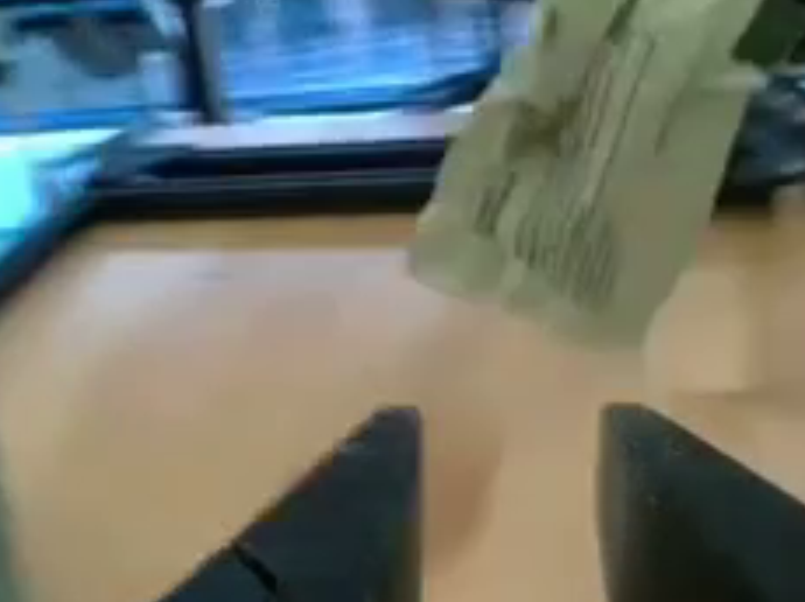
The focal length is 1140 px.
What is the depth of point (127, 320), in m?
0.588
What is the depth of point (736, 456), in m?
0.420
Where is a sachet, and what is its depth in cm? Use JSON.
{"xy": [596, 152], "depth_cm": 13.0}
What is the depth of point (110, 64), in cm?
292.4
